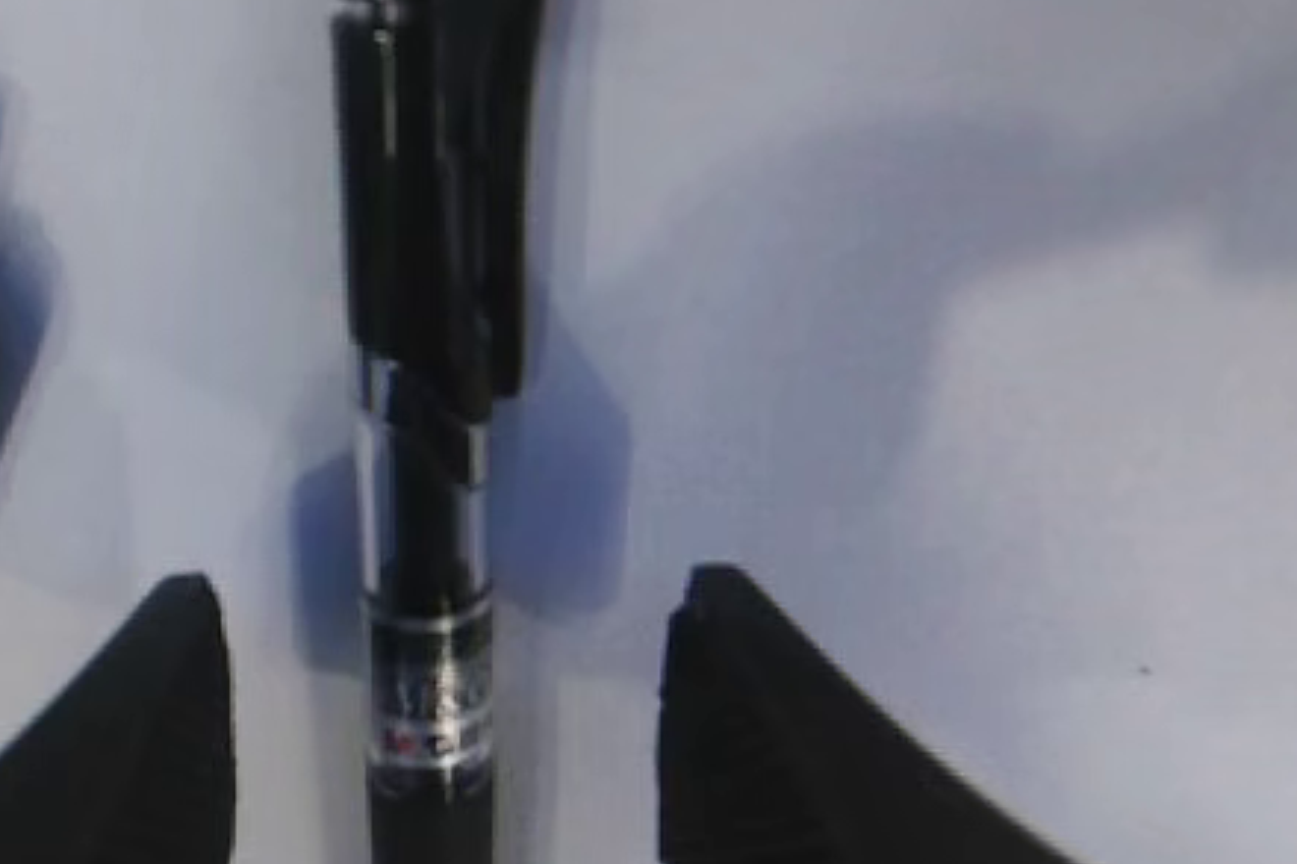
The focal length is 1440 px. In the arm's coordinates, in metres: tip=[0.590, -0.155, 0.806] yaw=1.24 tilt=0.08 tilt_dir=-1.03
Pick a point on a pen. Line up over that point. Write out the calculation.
Pen: pixel (425, 393)
Spot straight below the gripper: (437, 613)
Error right in the image ≈ -0.002 m
Error up in the image ≈ 0.021 m
Image right, in the arm's axes = (cos(yaw), sin(yaw)) = (cos(1.24), sin(1.24)) = (0.325, 0.946)
Image up, in the arm's axes = (-sin(yaw), cos(yaw)) = (-0.946, 0.325)
Move = error right × image right + error up × image up = -0.002 × (0.325, 0.946) + 0.021 × (-0.946, 0.325) = (-0.021, 0.005) m
Target = tip + move = (0.590, -0.155) + (-0.021, 0.005) = (0.569, -0.150) m
Distance to move = √((-0.021)² + 0.005²) = 0.022 m
Lined up before moving (within 0.02 m)? 0.022 ≥ 0.02, so no
